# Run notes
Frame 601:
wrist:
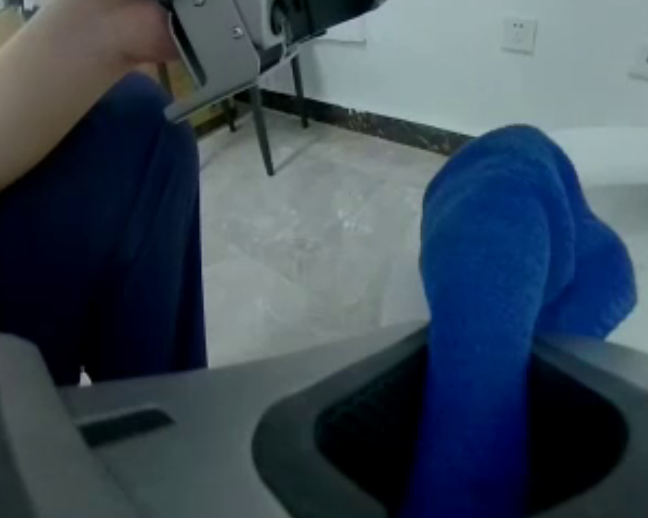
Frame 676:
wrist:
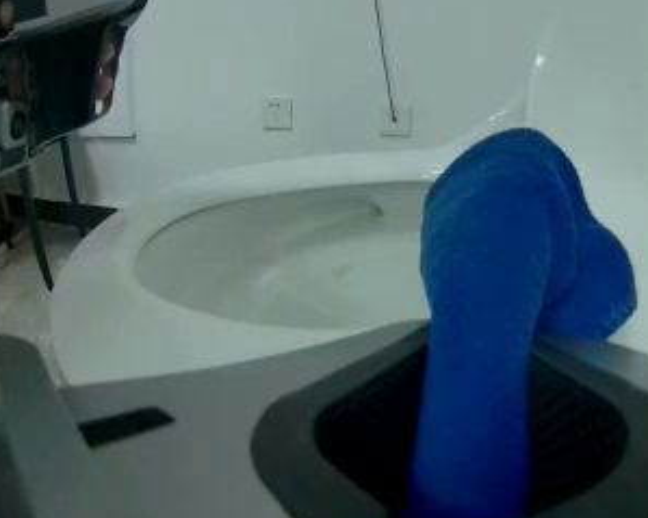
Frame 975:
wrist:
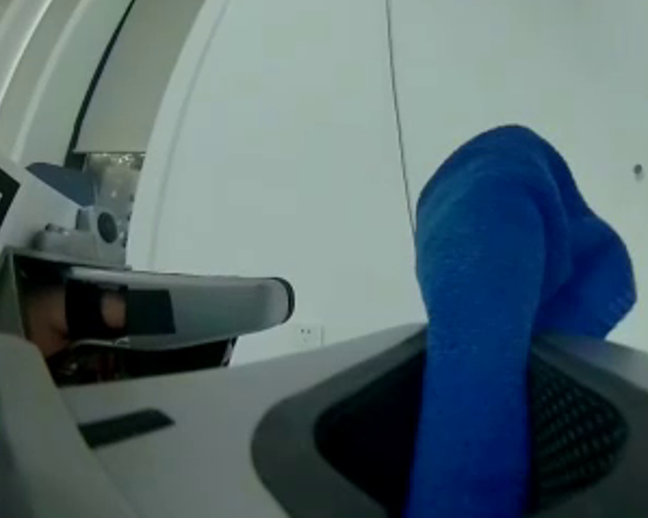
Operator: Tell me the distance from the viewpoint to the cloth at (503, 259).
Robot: Around 83mm.
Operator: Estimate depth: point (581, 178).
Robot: Around 753mm.
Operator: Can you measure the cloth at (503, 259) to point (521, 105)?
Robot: Around 1025mm.
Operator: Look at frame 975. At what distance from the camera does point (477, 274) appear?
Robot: Around 85mm.
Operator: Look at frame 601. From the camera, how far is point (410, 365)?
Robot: Around 89mm.
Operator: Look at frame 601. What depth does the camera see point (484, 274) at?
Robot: Around 83mm.
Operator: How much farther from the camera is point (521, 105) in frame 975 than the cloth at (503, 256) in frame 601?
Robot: 728mm.
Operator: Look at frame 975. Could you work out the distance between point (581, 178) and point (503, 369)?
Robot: Around 1012mm.
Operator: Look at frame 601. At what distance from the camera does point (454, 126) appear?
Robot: Around 897mm.
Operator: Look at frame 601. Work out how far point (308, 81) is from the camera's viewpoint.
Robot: Around 1257mm.
